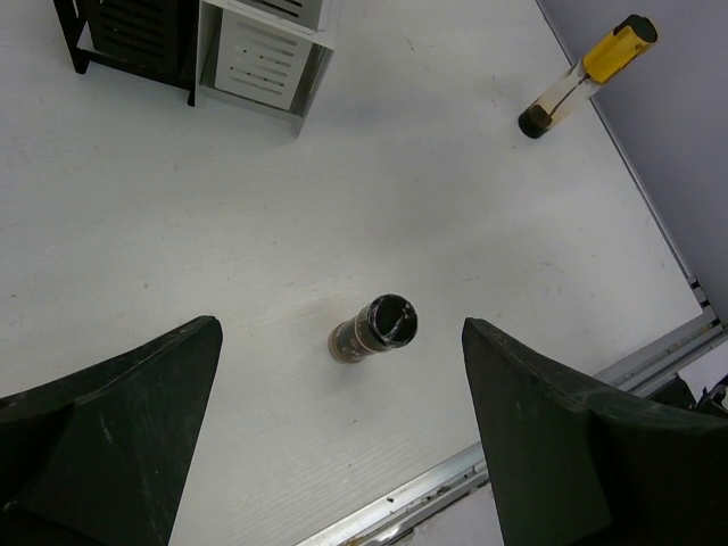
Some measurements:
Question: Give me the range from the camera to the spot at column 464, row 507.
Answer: 16.2 in.

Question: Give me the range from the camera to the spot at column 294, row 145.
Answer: 18.6 in.

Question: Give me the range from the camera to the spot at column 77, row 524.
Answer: 3.1 in.

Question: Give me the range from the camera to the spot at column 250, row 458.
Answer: 14.5 in.

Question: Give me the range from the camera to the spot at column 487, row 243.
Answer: 20.5 in.

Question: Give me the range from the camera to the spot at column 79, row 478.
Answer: 3.0 in.

